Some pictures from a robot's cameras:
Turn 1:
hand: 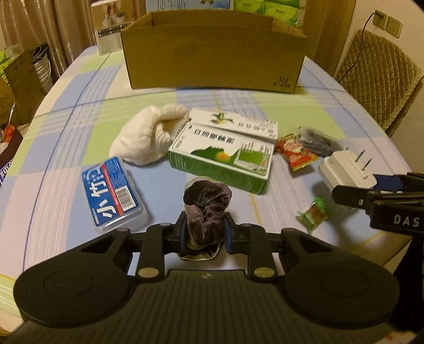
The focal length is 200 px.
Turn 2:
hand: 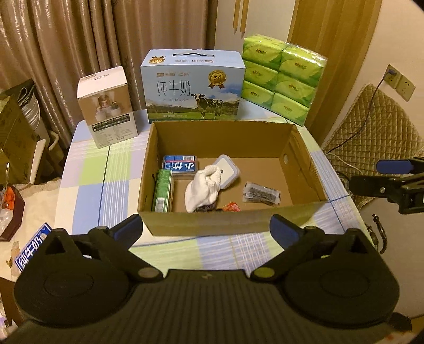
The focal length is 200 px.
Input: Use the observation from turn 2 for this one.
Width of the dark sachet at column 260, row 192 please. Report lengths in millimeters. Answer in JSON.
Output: {"value_mm": 38}
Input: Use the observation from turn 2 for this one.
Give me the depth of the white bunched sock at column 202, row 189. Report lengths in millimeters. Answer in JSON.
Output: {"value_mm": 392}
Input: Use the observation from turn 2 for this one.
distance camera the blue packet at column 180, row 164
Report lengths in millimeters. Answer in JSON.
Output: {"value_mm": 461}
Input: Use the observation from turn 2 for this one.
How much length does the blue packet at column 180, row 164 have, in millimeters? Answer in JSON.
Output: {"value_mm": 81}
